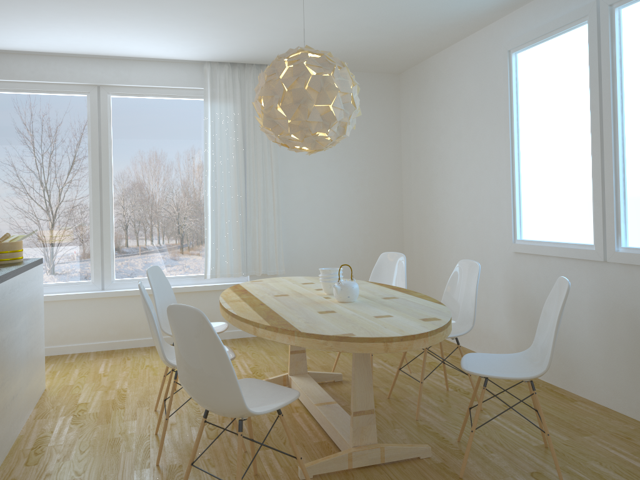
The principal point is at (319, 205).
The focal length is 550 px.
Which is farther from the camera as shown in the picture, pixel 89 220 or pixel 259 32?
pixel 89 220

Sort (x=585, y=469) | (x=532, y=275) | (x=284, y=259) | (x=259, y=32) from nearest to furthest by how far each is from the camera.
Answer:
(x=585, y=469) → (x=532, y=275) → (x=259, y=32) → (x=284, y=259)

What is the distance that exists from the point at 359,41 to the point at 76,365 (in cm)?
364

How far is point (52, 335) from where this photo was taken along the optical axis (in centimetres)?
497

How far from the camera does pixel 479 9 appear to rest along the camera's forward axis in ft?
13.4

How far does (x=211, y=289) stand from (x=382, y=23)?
114 inches

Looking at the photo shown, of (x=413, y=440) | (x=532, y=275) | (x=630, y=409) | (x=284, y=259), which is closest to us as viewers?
(x=413, y=440)

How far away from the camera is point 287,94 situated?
3046 millimetres

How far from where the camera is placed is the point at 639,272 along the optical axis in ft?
10.3

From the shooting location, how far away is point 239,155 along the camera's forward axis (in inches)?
213

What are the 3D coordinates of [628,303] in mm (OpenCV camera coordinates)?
(1792, 571, 3213)

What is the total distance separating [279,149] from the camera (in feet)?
18.4

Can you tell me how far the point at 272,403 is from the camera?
228cm

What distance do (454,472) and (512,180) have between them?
2273 mm

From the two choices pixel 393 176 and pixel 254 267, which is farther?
pixel 393 176

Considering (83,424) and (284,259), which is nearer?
(83,424)

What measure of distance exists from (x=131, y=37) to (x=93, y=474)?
10.8 feet

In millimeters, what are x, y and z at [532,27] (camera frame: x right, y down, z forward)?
(1519, -1269, 3959)

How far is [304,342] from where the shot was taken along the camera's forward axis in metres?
2.38

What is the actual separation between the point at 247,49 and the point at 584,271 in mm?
3288

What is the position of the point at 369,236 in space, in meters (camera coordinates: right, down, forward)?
(0.52, 0.34, 5.89)

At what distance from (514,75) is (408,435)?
2.68m

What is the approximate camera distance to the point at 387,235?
5.96 meters
